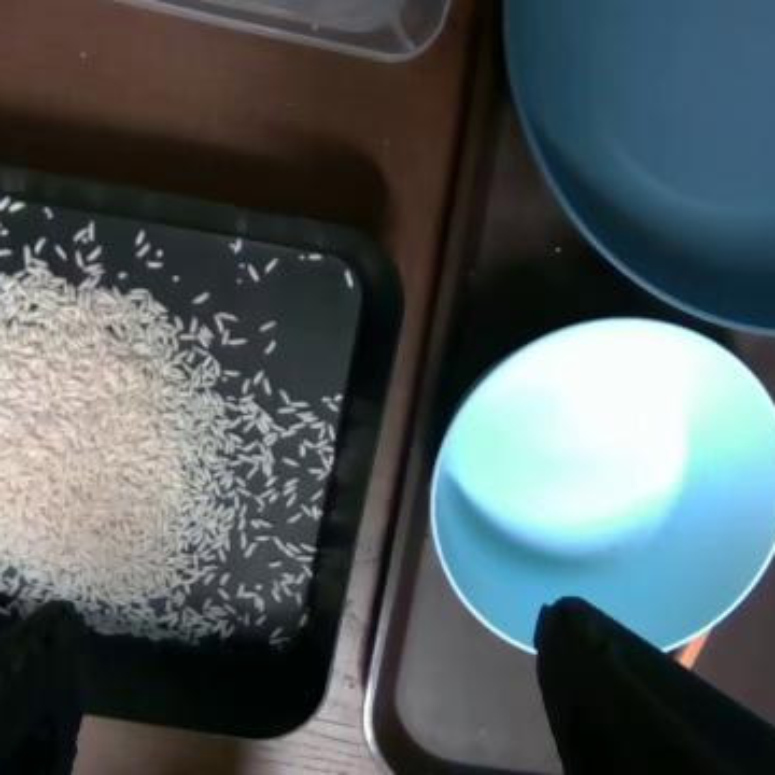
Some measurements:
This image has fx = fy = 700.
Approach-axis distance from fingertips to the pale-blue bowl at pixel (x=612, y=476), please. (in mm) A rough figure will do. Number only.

160

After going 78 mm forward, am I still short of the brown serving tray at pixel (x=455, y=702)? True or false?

True

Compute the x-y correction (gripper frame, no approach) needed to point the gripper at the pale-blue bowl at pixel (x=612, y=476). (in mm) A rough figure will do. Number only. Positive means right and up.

[119, -79]

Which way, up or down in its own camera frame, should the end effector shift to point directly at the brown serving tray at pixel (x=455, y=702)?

down

